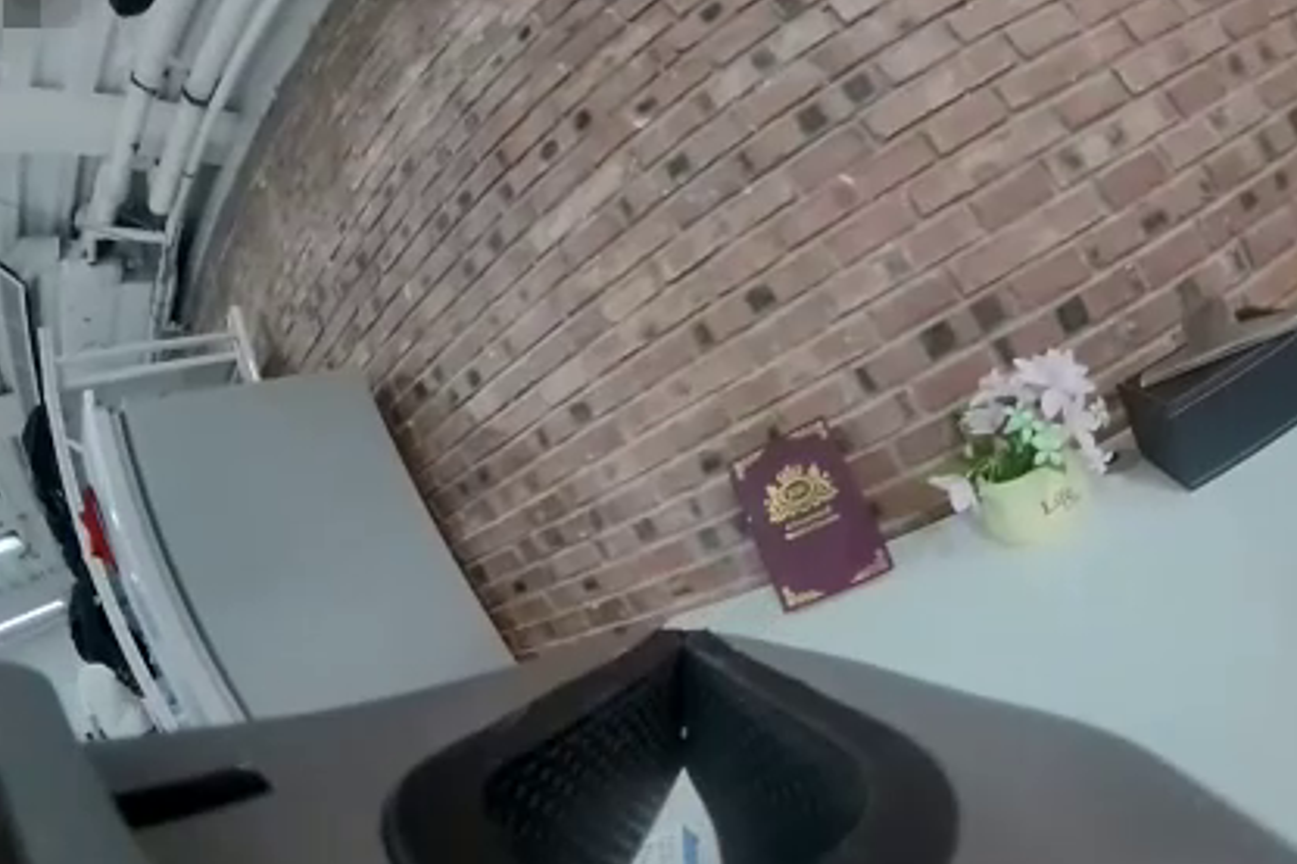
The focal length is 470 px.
> Grasp planning: width of the purple book? Measure in inches.
6 inches.
> Estimate depth: the flower pot. Measure in inches.
16 inches.
